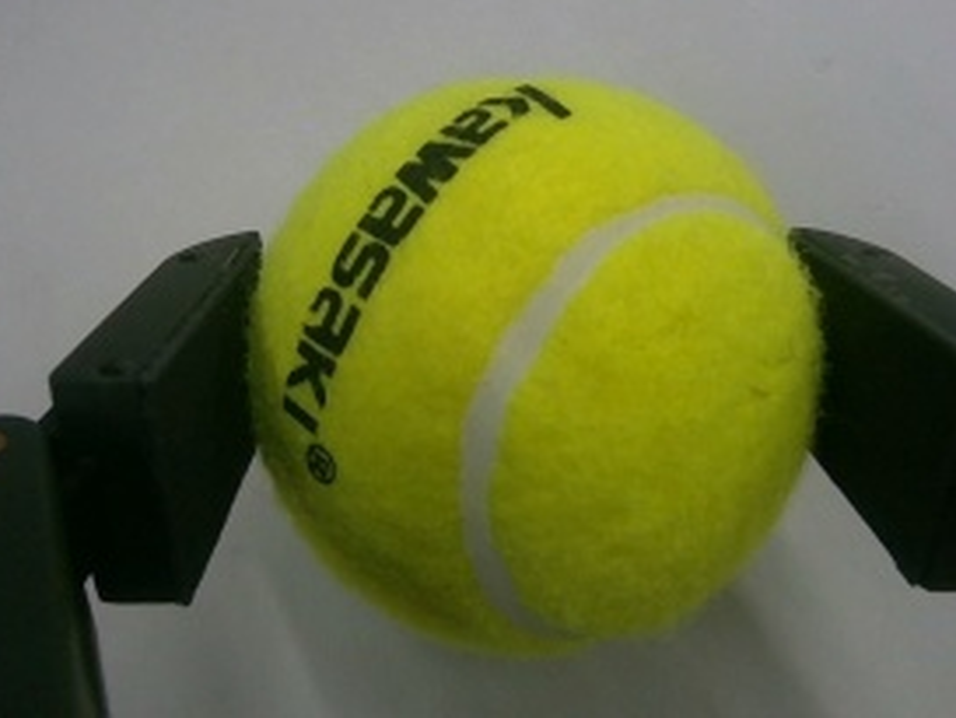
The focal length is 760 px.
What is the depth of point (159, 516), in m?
0.072
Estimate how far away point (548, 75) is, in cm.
16.1
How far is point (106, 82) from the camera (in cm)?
16.3
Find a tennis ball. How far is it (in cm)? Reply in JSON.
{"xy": [534, 344], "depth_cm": 6.8}
